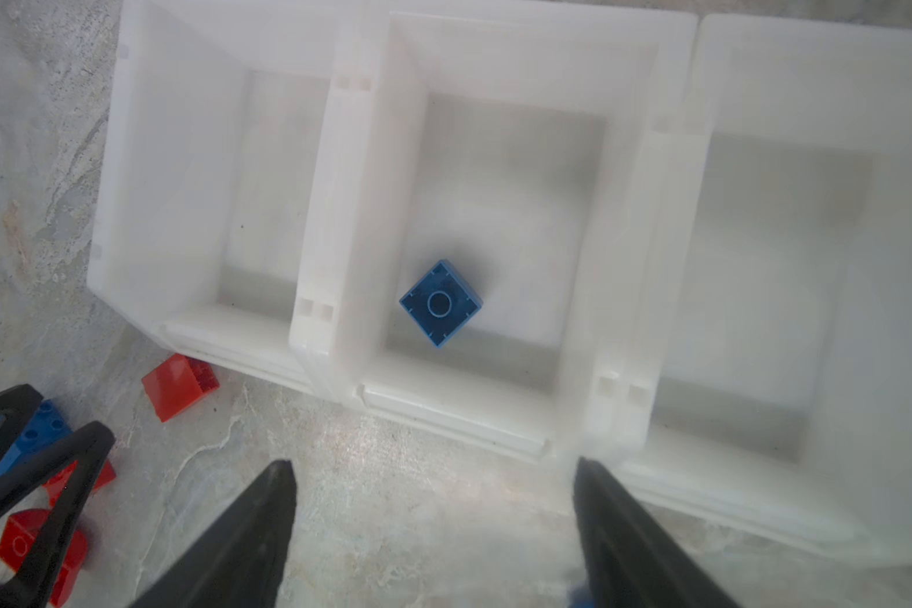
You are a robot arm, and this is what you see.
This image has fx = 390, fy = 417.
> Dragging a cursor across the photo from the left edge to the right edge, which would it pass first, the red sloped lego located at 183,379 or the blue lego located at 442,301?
the red sloped lego
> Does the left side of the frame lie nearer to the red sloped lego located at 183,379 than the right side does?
yes
